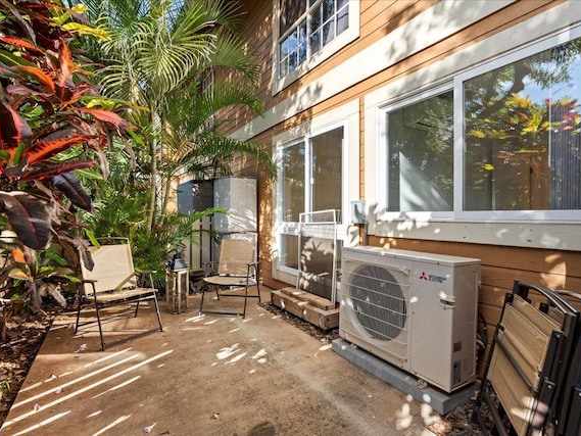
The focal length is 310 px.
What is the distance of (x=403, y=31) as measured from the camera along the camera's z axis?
116 inches

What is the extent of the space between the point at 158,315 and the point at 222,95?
302 centimetres

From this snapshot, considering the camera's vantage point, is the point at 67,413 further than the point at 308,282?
No

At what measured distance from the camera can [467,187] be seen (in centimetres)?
251

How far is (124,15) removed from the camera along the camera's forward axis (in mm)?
3825

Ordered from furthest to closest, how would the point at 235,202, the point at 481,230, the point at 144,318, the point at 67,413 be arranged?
1. the point at 235,202
2. the point at 144,318
3. the point at 481,230
4. the point at 67,413

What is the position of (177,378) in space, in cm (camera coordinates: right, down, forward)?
(-88, 125, 241)

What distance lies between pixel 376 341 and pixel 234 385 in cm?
116

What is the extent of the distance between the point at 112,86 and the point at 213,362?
3.44 metres

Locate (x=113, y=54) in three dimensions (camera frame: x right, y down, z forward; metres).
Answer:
(-2.29, -2.12, 4.00)

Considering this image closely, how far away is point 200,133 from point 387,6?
2.93 m

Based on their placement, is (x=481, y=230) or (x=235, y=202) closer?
(x=481, y=230)

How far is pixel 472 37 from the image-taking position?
2.44m

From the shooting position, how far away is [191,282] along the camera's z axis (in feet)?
17.2

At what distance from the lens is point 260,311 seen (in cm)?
406

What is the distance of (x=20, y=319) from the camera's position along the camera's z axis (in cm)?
367

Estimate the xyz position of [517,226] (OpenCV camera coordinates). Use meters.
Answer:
(1.55, 0.06, 2.17)

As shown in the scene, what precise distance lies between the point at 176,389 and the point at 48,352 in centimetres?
149

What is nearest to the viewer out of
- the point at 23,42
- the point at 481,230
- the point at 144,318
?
the point at 23,42

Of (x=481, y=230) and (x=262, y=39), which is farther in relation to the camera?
(x=262, y=39)

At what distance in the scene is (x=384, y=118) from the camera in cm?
324

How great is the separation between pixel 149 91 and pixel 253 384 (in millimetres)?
3913

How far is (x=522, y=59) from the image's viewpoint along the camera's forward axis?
2.19 m
